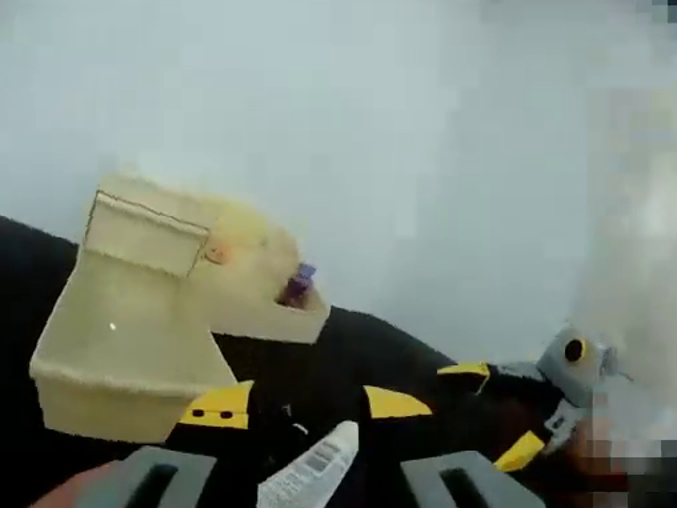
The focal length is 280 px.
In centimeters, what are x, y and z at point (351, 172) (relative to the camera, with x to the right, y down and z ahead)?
(3.0, -18.4, 62.2)

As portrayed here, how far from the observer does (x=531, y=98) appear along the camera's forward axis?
0.586 metres

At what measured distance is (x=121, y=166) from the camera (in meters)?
0.342

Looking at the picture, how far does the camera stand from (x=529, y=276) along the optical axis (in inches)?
21.25

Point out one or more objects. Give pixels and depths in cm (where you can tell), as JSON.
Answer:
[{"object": "drawer", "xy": [120, 346]}, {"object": "tube", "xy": [309, 478], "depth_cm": 13.7}]

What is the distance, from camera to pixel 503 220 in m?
0.616

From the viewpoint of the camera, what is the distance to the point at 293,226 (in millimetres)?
578

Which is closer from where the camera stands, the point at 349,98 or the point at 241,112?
the point at 241,112

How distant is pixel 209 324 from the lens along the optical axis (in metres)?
0.306

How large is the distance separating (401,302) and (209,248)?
557mm

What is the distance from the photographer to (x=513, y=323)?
543 mm

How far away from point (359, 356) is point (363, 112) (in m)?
0.516

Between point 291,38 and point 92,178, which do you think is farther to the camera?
point 291,38

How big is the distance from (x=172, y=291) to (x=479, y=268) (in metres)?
0.647

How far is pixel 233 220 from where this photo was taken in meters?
0.410

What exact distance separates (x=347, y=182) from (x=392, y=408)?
0.582 meters

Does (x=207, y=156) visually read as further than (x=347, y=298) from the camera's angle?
No

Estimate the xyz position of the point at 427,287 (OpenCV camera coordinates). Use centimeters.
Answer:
(24.0, 8.9, 73.5)
